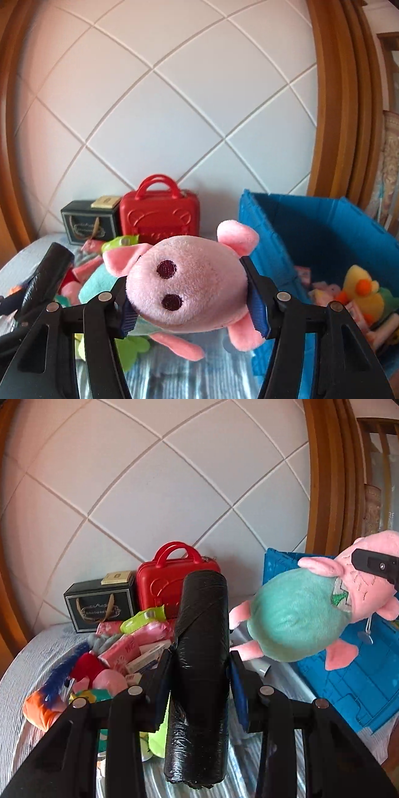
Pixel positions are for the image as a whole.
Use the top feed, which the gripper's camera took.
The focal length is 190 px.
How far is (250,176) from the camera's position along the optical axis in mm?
823

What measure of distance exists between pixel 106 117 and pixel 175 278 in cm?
77.6

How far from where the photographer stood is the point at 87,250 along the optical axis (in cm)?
61.3

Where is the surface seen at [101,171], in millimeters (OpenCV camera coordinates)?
(-421, -124, 733)

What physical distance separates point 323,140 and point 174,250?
85.7cm

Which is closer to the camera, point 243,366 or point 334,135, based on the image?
point 243,366

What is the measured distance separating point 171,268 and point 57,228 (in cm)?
103.3

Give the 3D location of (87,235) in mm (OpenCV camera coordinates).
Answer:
(-475, 145, 688)

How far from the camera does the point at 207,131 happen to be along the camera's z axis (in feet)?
2.399

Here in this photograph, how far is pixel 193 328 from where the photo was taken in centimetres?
7.5

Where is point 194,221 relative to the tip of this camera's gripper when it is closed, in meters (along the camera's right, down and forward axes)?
(-0.017, 0.033, 0.550)

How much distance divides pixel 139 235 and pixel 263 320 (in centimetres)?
63.7

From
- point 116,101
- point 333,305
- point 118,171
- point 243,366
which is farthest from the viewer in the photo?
point 118,171

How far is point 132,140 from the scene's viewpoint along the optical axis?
70.6 cm

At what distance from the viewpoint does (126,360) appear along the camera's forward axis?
26.4cm

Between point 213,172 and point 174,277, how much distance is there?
737 mm

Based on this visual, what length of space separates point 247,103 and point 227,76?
14.5cm

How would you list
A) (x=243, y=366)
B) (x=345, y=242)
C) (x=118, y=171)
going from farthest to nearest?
1. (x=118, y=171)
2. (x=345, y=242)
3. (x=243, y=366)

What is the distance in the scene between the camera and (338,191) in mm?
735

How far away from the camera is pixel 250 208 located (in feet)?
1.512

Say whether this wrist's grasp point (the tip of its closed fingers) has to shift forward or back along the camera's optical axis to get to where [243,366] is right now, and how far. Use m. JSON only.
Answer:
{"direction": "forward", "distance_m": 0.182}

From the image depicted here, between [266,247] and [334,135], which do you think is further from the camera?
[334,135]

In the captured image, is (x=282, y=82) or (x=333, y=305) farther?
(x=282, y=82)

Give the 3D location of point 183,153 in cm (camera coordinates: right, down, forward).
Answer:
(-6.4, -18.8, 75.4)

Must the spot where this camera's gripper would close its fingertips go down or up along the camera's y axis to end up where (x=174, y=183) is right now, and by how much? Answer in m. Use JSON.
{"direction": "up", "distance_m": 0.100}

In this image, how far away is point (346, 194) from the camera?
30.68 inches

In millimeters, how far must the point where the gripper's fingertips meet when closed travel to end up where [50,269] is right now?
155
